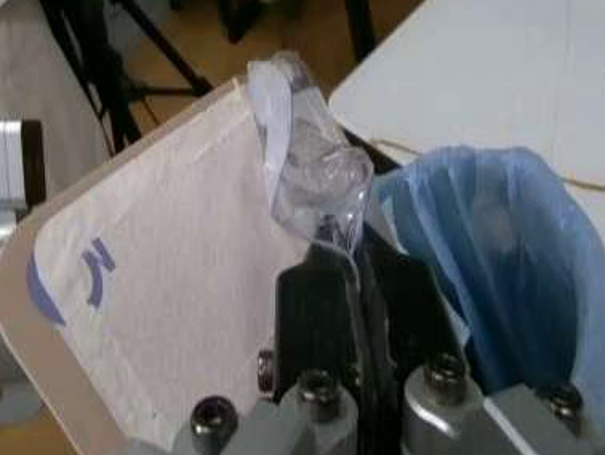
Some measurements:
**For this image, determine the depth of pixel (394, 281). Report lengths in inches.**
4.5 inches

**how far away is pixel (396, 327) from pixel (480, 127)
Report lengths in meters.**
0.411 meters

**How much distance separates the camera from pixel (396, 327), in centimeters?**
10.5 centimeters

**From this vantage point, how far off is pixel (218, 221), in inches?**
6.7 inches

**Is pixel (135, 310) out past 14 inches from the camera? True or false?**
false

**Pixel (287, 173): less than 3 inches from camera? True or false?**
false

